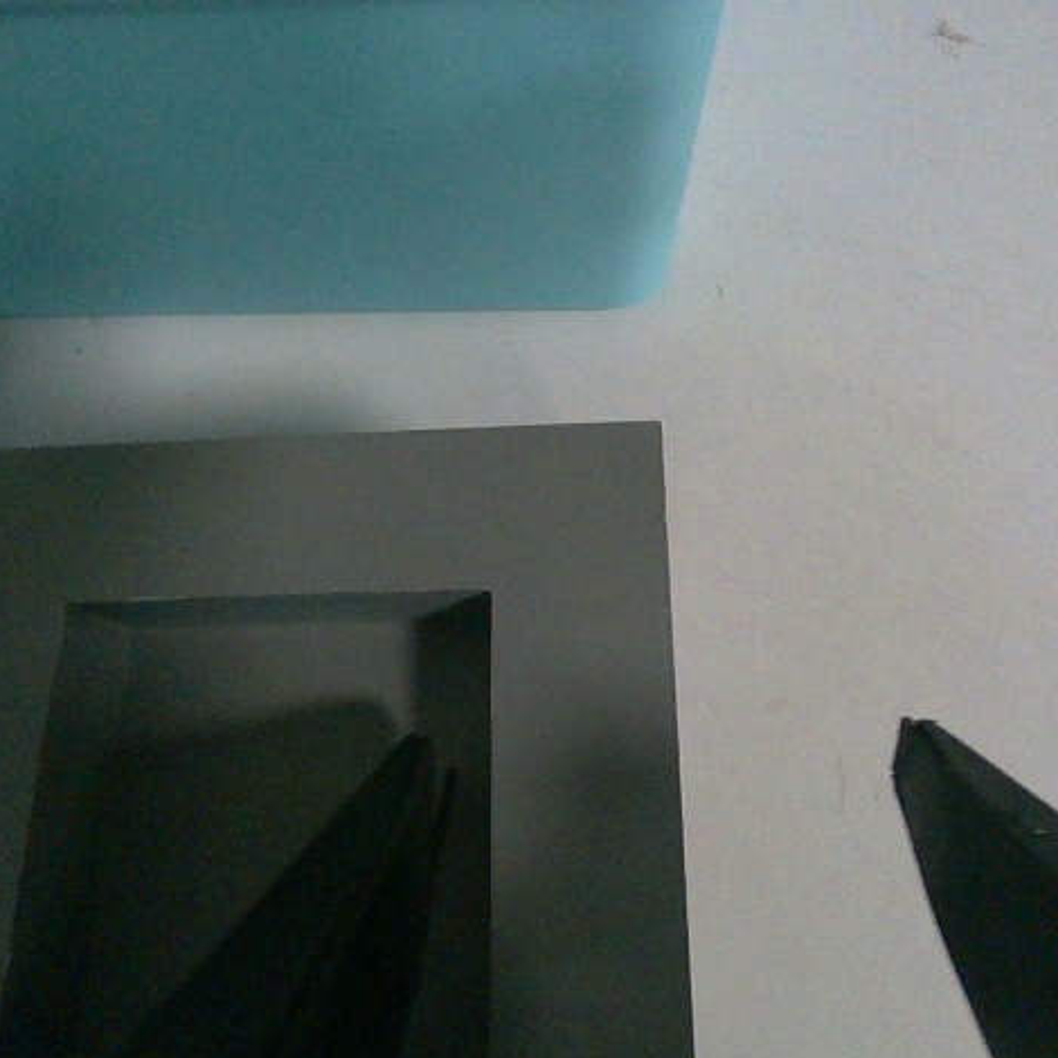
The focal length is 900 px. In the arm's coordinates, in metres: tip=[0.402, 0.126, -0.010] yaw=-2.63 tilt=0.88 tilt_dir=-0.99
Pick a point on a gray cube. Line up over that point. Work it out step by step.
Gray cube: at (577, 518)
Going straight down, the gripper lands at: (625, 752)
Offset right in the image ≈ -0.005 m
Offset up in the image ≈ 0.024 m
Image right, in the arm's axes = (cos(yaw), sin(yaw)) = (cos(-2.63), sin(-2.63)) = (-0.872, -0.490)
Image up, in the arm's axes = (-sin(yaw), cos(yaw)) = (0.490, -0.872)
Move = offset right × image right + offset up × image up = -0.005 × (-0.872, -0.490) + 0.024 × (0.490, -0.872) = (0.016, -0.018) m
Target = tip + move = (0.402, 0.126) + (0.016, -0.018) = (0.418, 0.108) m
Distance to move = √(0.016² + (-0.018)²) = 0.024 m
Lined up before moving (within 0.02 m)? 0.024 ≥ 0.02, so no
